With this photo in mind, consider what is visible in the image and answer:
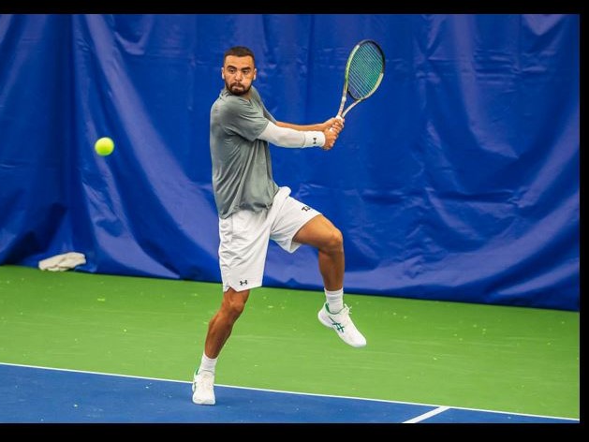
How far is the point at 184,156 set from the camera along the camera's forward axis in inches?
874

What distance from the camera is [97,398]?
13272mm

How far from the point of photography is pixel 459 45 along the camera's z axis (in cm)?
2014

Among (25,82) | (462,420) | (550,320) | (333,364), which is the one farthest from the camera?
(25,82)

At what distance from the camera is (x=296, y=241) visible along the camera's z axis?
13407mm

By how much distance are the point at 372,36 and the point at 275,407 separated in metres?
8.15

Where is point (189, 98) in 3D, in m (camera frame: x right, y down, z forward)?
(-0.97, -1.13, 22.10)

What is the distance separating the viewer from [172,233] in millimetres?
22334

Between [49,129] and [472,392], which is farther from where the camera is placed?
[49,129]

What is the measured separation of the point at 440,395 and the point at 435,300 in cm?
687

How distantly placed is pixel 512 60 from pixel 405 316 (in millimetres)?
2427

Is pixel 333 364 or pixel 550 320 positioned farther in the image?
pixel 550 320

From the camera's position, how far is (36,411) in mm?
12590

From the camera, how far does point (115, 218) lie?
22.7 m

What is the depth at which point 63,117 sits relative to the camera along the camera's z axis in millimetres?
23215

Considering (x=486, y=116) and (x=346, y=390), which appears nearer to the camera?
(x=346, y=390)

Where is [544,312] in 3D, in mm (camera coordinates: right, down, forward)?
(2058, 752, 19692)

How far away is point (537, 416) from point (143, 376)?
9.04ft

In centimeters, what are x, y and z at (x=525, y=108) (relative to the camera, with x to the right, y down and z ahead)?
(192, -94, 1986)

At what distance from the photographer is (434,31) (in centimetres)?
2029

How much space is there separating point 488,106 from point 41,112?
16.8ft

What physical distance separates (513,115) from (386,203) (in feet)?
5.02

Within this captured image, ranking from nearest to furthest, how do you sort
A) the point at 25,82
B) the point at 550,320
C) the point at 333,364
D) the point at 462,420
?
1. the point at 462,420
2. the point at 333,364
3. the point at 550,320
4. the point at 25,82
